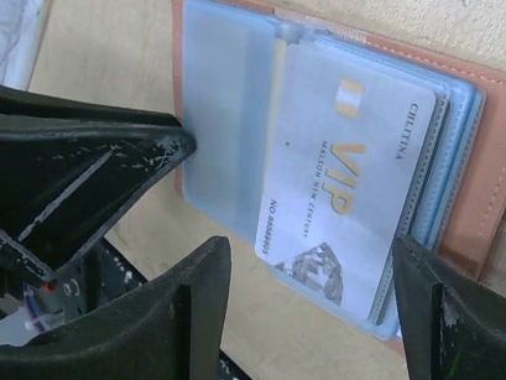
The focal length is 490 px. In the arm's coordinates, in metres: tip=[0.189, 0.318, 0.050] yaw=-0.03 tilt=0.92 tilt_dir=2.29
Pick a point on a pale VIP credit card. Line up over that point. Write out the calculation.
Pale VIP credit card: at (351, 123)
Going straight down, the gripper lands at: (355, 227)
Gap right in the image ≈ -0.001 m
Gap up in the image ≈ 0.036 m
Image right, in the arm's axes = (cos(yaw), sin(yaw)) = (cos(-0.03), sin(-0.03)) = (1.000, -0.030)
Image up, in the arm's axes = (-sin(yaw), cos(yaw)) = (0.030, 1.000)
Move = gap right × image right + gap up × image up = -0.001 × (1.000, -0.030) + 0.036 × (0.030, 1.000) = (0.000, 0.036) m
New position = tip + move = (0.189, 0.318) + (0.000, 0.036) = (0.189, 0.354) m
Distance to move = √(0.000² + 0.036²) = 0.036 m
Lined up before the move (within 0.02 m)? 0.036 ≥ 0.02, so no
